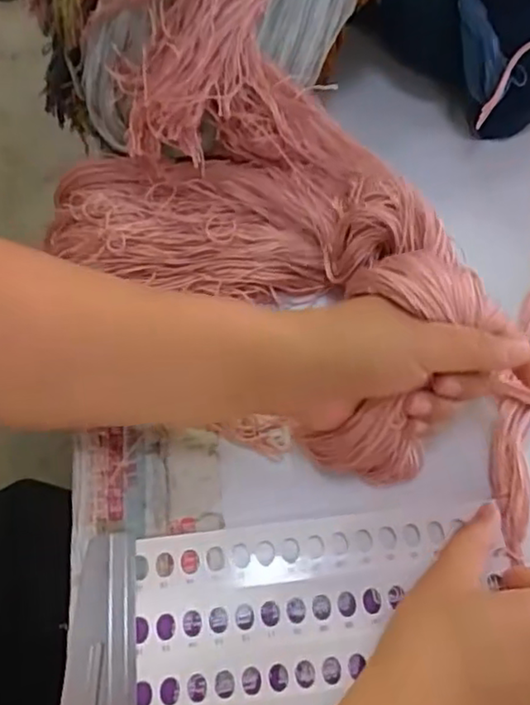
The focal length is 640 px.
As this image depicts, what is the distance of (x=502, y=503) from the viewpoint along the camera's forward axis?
357 mm

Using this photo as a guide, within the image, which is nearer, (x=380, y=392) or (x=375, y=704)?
(x=375, y=704)

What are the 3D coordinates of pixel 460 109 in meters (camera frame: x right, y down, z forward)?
(0.152, -0.190, 0.480)

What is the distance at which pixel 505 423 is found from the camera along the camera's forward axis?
0.378m

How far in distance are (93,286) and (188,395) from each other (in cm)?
7.1

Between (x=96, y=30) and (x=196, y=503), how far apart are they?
0.304 meters

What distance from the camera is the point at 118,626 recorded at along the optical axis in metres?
0.344

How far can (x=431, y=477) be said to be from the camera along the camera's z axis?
367mm

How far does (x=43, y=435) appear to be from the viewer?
1010 millimetres

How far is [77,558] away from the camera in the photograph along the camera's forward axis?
360mm

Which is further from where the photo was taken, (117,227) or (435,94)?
(435,94)

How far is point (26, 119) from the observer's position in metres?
1.188

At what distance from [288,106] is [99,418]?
0.730ft

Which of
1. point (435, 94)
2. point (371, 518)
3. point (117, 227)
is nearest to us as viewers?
point (371, 518)

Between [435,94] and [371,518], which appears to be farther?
[435,94]

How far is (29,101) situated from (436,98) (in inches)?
37.08

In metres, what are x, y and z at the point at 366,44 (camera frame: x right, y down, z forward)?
(0.082, -0.248, 0.496)

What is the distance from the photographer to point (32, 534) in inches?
19.48

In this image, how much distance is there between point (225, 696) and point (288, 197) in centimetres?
29.0

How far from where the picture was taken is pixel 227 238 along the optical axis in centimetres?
41.3

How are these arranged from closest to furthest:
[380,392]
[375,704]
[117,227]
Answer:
[375,704] → [380,392] → [117,227]

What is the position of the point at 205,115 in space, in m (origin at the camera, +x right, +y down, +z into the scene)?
(-0.038, -0.154, 0.407)
